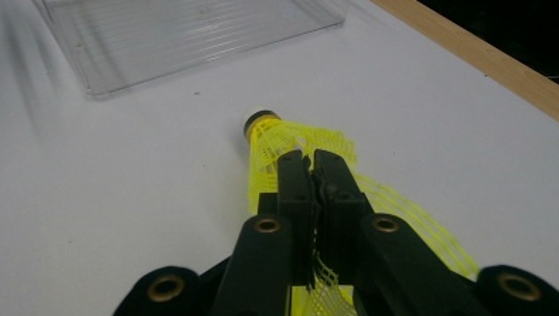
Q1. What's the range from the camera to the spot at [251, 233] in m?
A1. 0.070 meters

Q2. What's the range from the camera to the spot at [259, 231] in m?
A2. 0.070 meters

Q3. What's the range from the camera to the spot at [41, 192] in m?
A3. 0.182 meters

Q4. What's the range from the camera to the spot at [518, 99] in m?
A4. 0.271 meters

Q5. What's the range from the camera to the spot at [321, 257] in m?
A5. 0.084 meters

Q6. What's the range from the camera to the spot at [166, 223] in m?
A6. 0.177 meters

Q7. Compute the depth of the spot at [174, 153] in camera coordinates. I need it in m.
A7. 0.206 meters

